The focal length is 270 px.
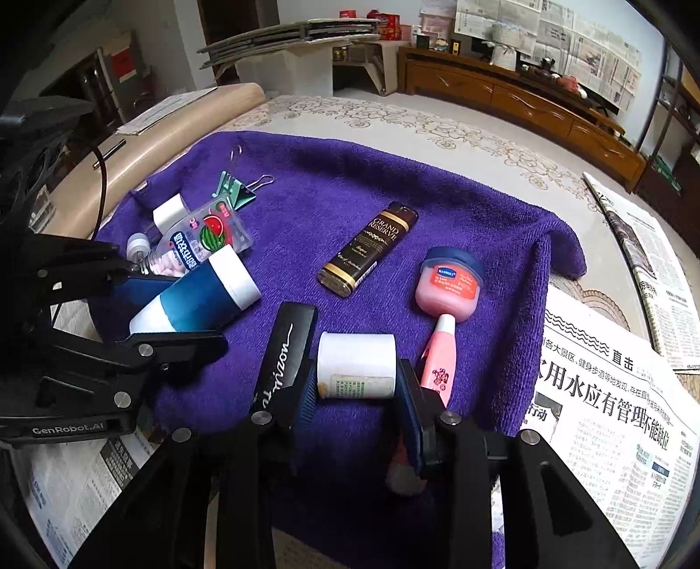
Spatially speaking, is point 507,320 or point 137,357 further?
point 507,320

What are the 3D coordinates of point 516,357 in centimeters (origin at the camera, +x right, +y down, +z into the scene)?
(7.0, 2.5, 10.0)

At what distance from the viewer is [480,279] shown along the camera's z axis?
0.440 ft

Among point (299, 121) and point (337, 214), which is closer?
point (337, 214)

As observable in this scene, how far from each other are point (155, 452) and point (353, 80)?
2.326m

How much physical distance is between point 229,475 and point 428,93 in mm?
2083

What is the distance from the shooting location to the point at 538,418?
111 mm

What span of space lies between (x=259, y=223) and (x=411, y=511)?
200mm

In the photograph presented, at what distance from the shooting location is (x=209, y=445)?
2.55 inches

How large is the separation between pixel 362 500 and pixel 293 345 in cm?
7.9

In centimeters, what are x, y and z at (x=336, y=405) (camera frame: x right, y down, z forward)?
(-0.9, 4.9, 11.9)

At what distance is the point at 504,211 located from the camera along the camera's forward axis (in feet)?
0.484

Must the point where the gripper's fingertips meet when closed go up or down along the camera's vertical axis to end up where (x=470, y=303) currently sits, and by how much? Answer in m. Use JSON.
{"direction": "up", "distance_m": 0.034}

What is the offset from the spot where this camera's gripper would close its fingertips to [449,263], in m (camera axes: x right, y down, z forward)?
(0.048, -0.055, 0.006)

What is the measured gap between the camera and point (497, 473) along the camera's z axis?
0.062 m

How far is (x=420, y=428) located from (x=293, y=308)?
0.289 ft

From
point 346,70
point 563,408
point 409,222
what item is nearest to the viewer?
point 563,408

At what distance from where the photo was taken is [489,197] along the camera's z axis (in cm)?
15.0

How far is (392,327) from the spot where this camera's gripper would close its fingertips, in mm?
29

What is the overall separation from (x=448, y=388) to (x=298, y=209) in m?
0.157

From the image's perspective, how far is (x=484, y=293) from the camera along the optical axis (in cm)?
14.4

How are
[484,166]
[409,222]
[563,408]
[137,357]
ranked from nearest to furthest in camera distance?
[137,357] → [563,408] → [409,222] → [484,166]

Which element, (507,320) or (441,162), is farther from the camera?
(441,162)

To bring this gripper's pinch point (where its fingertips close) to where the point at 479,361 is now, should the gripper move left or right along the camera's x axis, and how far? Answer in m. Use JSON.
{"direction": "right", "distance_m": 0.062}

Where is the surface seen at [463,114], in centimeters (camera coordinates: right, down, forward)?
(67.8, -115.9, 130.0)

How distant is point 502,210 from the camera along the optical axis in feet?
0.487

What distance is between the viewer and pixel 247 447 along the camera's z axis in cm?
6.2
